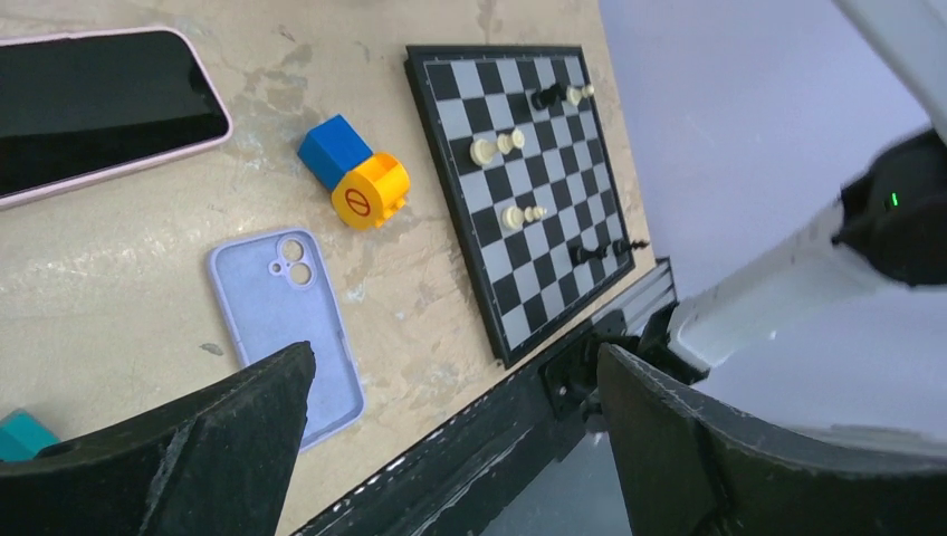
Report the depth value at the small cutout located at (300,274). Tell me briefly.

Roughly 35.0 centimeters.

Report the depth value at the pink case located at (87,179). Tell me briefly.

Roughly 25.9 centimeters.

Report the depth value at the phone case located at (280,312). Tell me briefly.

Roughly 33.7 centimeters.

